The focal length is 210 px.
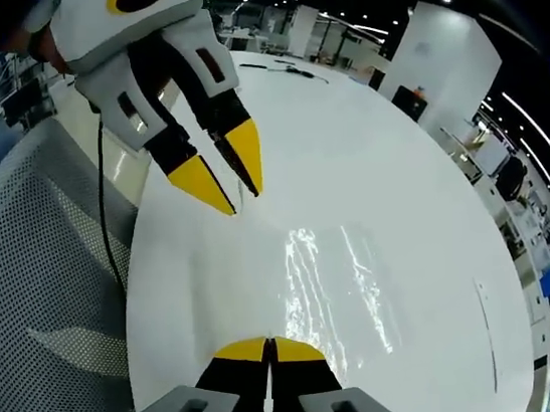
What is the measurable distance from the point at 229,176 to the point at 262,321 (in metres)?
0.20

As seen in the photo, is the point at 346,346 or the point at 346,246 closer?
the point at 346,346

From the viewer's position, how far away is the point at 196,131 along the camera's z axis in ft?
1.16

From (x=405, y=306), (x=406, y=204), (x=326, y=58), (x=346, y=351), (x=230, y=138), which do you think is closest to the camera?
(x=230, y=138)

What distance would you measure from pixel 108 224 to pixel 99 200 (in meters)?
0.03

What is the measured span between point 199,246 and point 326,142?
1.123ft

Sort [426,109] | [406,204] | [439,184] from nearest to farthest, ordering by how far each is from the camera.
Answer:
1. [406,204]
2. [439,184]
3. [426,109]

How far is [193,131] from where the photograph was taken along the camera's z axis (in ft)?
1.16

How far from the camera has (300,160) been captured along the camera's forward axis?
35.9 cm

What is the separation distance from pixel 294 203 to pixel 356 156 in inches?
9.23

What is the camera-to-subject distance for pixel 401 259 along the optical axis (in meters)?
0.27

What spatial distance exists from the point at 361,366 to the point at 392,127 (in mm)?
835

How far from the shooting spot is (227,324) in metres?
0.17

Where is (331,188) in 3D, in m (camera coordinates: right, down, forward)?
(0.089, -0.029, 0.329)

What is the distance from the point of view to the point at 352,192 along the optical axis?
0.34 metres

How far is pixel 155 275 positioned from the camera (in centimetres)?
17.8

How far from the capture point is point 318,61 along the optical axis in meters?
4.51

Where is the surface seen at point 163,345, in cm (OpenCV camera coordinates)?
(-9.8, 11.8, 13.7)

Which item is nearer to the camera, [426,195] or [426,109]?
[426,195]

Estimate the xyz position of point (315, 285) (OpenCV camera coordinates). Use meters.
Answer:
(0.044, 0.085, 0.213)

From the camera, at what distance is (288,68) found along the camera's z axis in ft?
2.83

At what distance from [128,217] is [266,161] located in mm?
219

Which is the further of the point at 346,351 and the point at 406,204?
the point at 406,204
